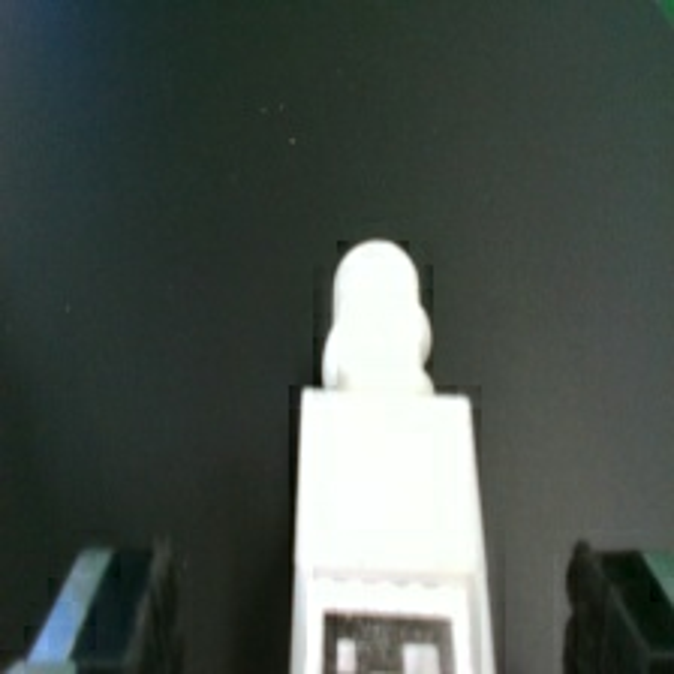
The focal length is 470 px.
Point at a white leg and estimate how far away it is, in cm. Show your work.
Pixel: (389, 497)
Edge pixels: (299, 457), (476, 457)
Size in the image = 476 - 299 = 177 px
Real size ≈ 3.0 cm
Distance from the camera = focal length · real size / size in the image = 470 · 3.0 / 177 = 8.0 cm
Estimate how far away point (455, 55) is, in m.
0.169
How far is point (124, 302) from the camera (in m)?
0.130
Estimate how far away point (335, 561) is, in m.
0.074
